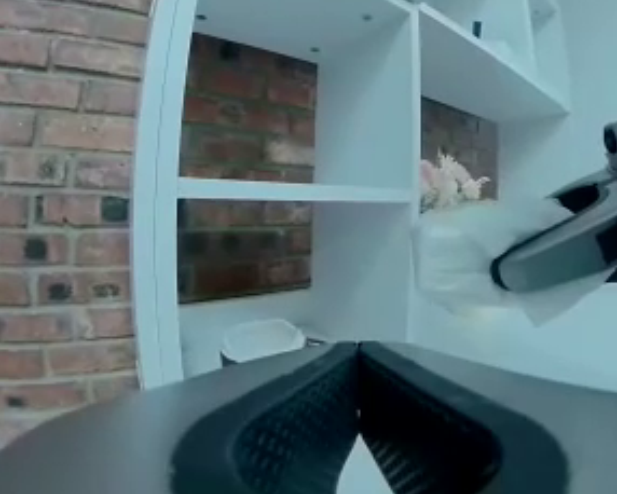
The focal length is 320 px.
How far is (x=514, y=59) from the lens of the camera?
0.510m

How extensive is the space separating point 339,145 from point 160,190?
0.313m

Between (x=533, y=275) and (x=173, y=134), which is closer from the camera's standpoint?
(x=533, y=275)

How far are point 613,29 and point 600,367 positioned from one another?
0.893 metres

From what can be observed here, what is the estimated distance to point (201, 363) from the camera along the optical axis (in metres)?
0.428

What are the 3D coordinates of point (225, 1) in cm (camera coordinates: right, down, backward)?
(-11.1, -29.2, -32.4)

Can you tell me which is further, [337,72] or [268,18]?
[337,72]

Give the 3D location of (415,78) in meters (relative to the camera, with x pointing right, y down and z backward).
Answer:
(0.128, -0.203, -0.345)

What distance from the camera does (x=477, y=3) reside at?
0.580m

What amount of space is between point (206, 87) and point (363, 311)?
1.469ft

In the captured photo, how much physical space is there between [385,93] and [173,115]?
0.276 m

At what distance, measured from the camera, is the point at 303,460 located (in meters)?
0.087

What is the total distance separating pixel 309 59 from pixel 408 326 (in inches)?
17.74

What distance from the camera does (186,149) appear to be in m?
0.519

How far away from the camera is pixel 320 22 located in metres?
0.371

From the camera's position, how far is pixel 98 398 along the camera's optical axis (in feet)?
1.636

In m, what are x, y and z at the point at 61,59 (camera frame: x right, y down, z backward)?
(-0.386, -0.262, -0.388)

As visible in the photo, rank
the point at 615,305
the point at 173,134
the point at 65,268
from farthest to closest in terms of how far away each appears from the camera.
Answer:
the point at 615,305 > the point at 65,268 > the point at 173,134

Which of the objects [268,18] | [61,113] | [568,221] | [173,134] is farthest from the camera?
[61,113]

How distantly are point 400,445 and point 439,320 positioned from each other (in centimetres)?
58.9

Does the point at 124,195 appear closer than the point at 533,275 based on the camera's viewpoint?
No

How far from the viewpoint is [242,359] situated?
0.346 metres

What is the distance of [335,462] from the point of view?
0.101 metres
